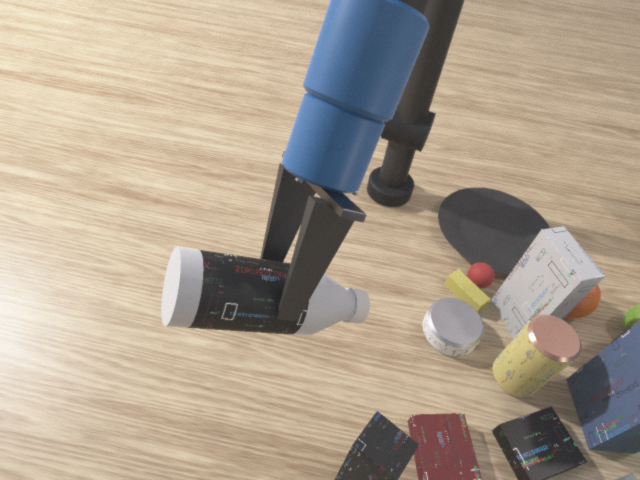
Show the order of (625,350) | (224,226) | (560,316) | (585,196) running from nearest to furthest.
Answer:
(625,350)
(560,316)
(224,226)
(585,196)

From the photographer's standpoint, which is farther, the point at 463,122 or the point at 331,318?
the point at 463,122

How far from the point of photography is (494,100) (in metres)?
1.142

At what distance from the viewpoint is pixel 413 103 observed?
2.270 feet

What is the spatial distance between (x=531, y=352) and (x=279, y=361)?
1.082 ft

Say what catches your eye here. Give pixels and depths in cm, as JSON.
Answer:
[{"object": "box", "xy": [546, 280], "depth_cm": 59.7}, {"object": "plate", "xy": [489, 226], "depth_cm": 83.2}]

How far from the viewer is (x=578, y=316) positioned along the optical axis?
0.681 metres

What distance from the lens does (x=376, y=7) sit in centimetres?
24.7

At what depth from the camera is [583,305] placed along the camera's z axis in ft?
2.187

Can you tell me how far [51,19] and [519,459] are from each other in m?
1.456

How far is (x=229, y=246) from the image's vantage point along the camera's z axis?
74.5 cm

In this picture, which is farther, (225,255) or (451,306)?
(451,306)

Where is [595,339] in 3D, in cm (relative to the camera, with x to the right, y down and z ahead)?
(43.5, 15.7, 69.6)

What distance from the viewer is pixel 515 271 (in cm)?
65.5

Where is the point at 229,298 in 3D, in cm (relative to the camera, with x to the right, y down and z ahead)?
(-6.2, 4.0, 30.2)

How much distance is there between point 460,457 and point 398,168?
0.471 metres

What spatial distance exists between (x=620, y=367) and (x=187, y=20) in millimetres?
1307

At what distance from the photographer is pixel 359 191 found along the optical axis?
2.841 feet
